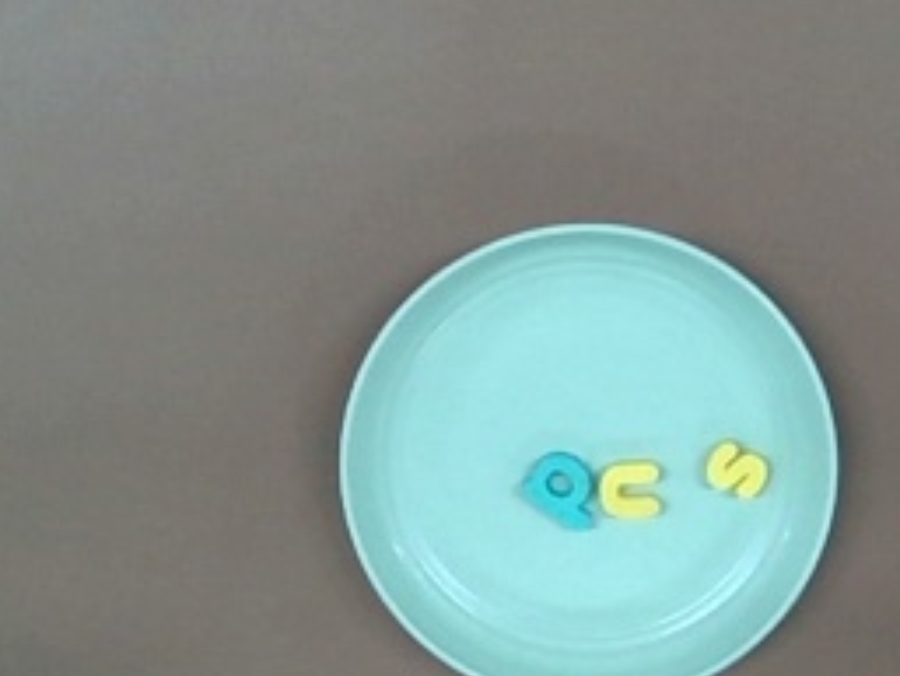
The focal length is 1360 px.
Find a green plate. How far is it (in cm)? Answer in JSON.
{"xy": [523, 597], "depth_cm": 57.3}
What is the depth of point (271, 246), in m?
0.550
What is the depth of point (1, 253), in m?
0.554
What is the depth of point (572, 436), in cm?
55.8
